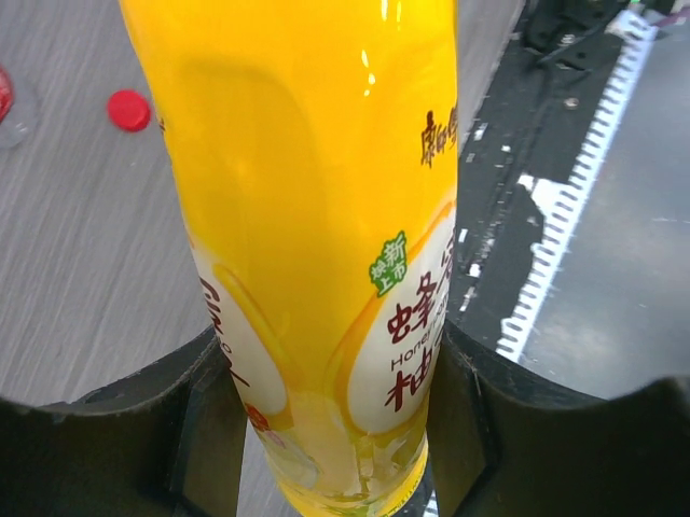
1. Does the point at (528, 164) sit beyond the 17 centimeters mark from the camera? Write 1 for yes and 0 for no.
1
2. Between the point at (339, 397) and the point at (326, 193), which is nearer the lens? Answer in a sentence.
The point at (326, 193) sits closer.
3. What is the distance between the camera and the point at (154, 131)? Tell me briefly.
Around 34.5 centimeters.
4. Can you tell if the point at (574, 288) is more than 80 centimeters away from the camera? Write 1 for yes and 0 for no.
0
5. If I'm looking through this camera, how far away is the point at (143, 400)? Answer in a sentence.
It's about 6.9 centimeters away.
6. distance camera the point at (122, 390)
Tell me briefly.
Roughly 7.6 centimeters from the viewpoint.
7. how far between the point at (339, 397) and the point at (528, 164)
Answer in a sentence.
It comes to 35.7 centimeters.
